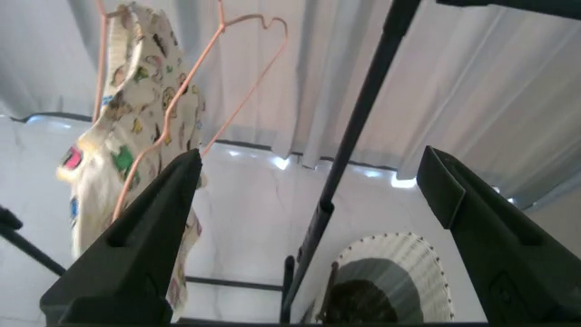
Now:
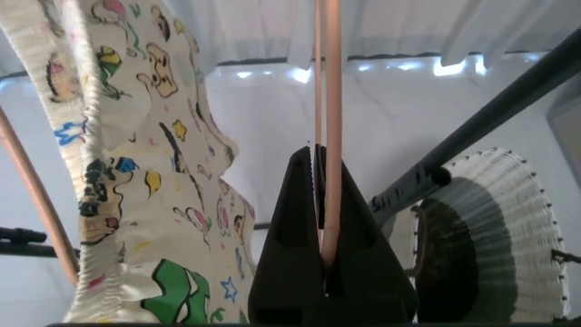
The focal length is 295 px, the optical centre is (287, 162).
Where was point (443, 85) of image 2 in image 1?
[397, 195]
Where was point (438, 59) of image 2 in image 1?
[394, 173]
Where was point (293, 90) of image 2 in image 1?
[271, 173]
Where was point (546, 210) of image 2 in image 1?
[445, 289]
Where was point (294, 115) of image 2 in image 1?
[267, 192]
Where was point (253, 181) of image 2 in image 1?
[216, 239]
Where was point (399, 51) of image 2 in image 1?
[363, 160]
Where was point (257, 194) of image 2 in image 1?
[216, 252]
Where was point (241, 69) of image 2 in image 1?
[233, 148]
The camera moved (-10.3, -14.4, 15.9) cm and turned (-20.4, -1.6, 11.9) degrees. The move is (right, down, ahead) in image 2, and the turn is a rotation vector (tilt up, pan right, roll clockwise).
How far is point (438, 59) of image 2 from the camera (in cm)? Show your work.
Match in image 1: (394, 173)
Lens distortion: small
Corrected for the turn = (394, 173) rotated by (20.4, 1.6, -11.9) degrees = (399, 39)
Shift in x = 399 - 438 = -39 px
Pixels from centre = 399 - 287 = 112 px
Depth = (focal length * move right - pixels from centre * move ahead) / shift = (295 * (-10.3) - 112 * 15.9) / (-39) = (-3038.5 - 1780.8) / (-39) = -4819.3 / (-39) = 123.6 cm
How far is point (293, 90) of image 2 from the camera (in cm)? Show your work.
Match in image 1: (271, 173)
Lens distortion: small
Corrected for the turn = (271, 173) rotated by (20.4, 1.6, -11.9) degrees = (270, 68)
Shift in x = 270 - 293 = -23 px
Pixels from centre = 270 - 287 = -17 px
Depth = (focal length * move right - pixels from centre * move ahead) / shift = (295 * (-10.3) - (-17) * 15.9) / (-23) = (-3038.5 - (-270.3)) / (-23) = -2768.2 / (-23) = 120.4 cm
